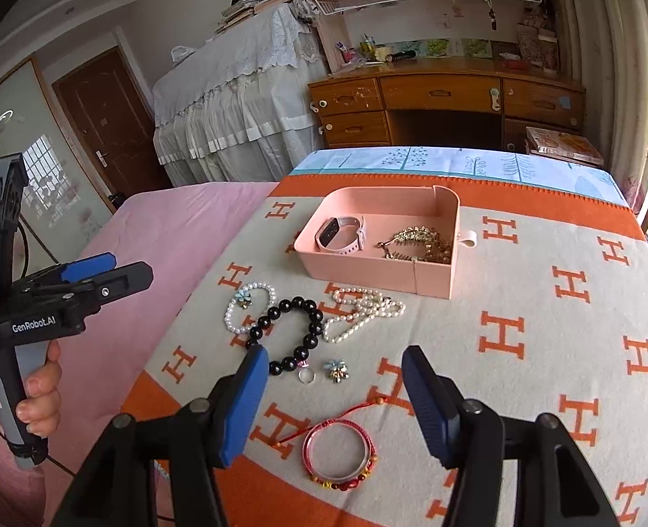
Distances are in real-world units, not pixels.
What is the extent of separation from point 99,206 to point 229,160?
4.765 feet

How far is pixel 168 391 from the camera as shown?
0.287 m

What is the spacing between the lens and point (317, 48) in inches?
46.01

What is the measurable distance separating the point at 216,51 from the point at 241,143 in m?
0.680

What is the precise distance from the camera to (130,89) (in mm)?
2165

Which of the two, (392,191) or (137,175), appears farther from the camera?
(137,175)

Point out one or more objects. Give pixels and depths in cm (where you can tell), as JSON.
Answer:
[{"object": "pearl necklace", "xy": [364, 312]}, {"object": "gold chain", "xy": [419, 243]}, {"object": "pink watch", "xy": [341, 234], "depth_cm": 37.7}, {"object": "white pearl bracelet", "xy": [244, 302]}, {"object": "flower charm", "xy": [336, 370], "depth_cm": 24.0}, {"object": "red cord bracelet", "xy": [339, 457]}]

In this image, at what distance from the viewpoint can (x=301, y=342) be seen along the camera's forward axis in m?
0.282

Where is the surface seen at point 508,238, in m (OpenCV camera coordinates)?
(0.223, -0.034, 0.287)

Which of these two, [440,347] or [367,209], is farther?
[367,209]

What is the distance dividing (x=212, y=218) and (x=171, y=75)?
1714 mm

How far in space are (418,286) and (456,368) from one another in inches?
3.57

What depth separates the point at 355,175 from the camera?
48.4 cm

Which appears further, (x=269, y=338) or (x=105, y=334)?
(x=105, y=334)

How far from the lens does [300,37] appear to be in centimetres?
108.0

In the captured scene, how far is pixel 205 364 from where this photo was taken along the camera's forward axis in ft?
0.983

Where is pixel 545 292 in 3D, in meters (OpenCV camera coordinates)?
(0.230, 0.027, 0.224)

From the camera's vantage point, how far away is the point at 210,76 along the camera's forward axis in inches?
52.60
